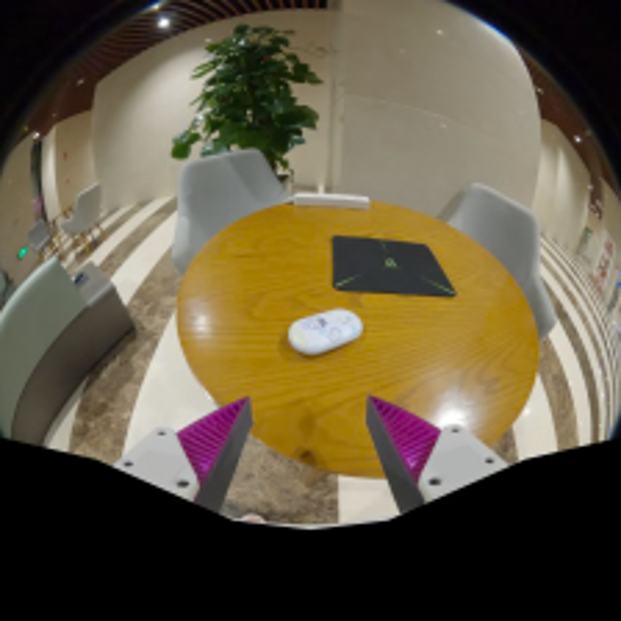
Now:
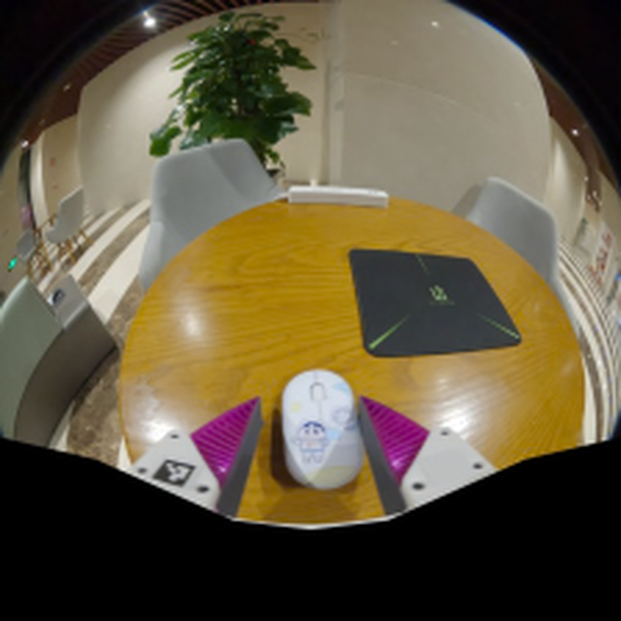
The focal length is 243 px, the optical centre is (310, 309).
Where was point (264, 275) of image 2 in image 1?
[275, 249]
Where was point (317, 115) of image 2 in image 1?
[323, 126]
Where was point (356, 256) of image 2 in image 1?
[336, 240]
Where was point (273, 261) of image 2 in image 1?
[281, 242]
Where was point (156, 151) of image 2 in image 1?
[177, 154]
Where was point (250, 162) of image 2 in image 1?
[264, 169]
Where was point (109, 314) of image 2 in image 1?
[128, 300]
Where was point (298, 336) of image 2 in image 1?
[293, 280]
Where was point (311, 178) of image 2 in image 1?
[319, 184]
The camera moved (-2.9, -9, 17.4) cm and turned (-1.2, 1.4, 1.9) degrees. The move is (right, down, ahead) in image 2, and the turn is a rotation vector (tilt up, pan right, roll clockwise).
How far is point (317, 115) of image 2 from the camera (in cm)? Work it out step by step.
Match in image 1: (323, 126)
Lens distortion: too large to triangulate
Depth by eye: about 256.0 cm
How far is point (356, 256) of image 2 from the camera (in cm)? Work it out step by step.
Match in image 1: (336, 240)
Lens distortion: small
Corrected for the turn = (336, 240) rotated by (1.2, -1.4, -1.9) degrees = (328, 234)
Parallax in x = 328 - 356 = -28 px
Pixels from centre = 328 - 310 = 18 px
Depth = (focal length * move right - pixels from centre * move ahead) / parallax = (243 * (-2.9) - 18 * 17.4) / (-28) = (-704.7 - 313.2) / (-28) = -1017.9 / (-28) = 36.4 cm
